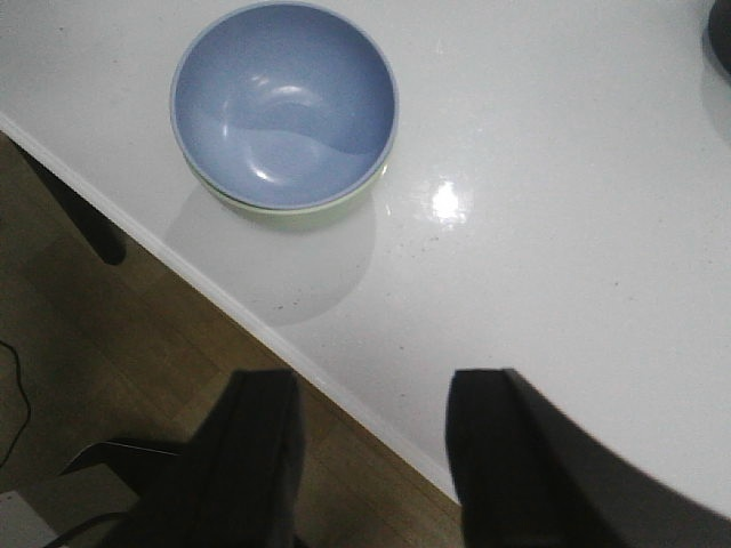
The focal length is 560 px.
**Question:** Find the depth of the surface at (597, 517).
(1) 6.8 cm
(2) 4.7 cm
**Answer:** (1) 6.8 cm

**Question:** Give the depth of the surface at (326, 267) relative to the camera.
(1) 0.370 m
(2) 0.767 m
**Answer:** (1) 0.370 m

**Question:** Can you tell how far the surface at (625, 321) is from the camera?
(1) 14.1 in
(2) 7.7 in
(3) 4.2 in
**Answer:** (1) 14.1 in

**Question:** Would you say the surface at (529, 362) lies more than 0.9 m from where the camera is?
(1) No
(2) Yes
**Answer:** (1) No

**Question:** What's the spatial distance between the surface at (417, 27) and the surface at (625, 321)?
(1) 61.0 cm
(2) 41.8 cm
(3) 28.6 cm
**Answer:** (3) 28.6 cm

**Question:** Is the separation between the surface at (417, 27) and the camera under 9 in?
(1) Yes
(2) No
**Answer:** (2) No

